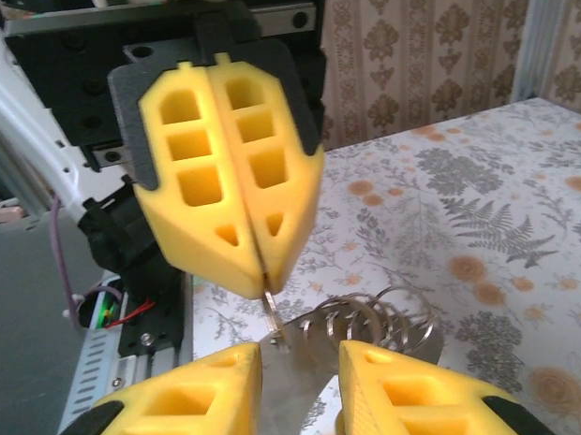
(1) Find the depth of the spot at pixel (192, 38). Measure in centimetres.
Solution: 11.0
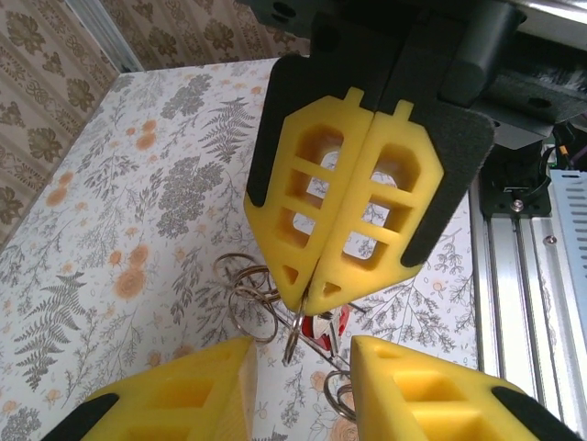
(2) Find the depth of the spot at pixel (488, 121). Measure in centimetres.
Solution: 7.5
